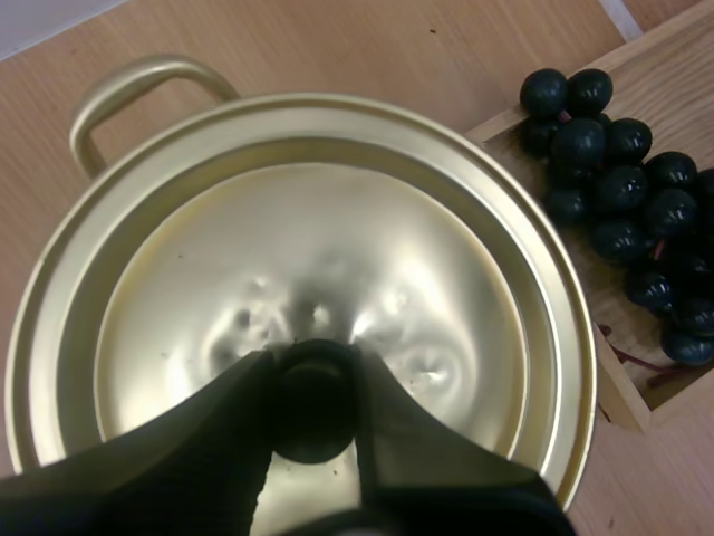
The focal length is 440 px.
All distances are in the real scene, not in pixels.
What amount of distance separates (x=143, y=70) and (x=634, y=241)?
190 millimetres

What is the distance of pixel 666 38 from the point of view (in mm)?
214

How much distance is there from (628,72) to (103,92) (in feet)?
0.798

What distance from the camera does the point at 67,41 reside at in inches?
8.30

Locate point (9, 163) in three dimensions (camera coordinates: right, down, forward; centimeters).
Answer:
(-16.8, -4.9, 20.3)

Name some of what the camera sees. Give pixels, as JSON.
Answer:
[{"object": "lid", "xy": [335, 257]}, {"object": "black knob", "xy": [317, 407]}]

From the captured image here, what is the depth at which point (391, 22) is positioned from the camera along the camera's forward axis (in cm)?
22.7

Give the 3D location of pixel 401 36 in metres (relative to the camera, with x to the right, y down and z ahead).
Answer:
(0.019, -0.121, 0.227)

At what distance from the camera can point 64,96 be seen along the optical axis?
0.208 meters

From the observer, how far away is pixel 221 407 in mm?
88

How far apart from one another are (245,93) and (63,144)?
9.1 cm

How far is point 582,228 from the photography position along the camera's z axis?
0.213m

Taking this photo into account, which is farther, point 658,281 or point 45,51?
point 45,51

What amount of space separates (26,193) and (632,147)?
10.85 inches

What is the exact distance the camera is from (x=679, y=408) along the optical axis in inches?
7.75

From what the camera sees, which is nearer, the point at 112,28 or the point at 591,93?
the point at 591,93

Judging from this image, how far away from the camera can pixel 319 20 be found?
0.224 meters
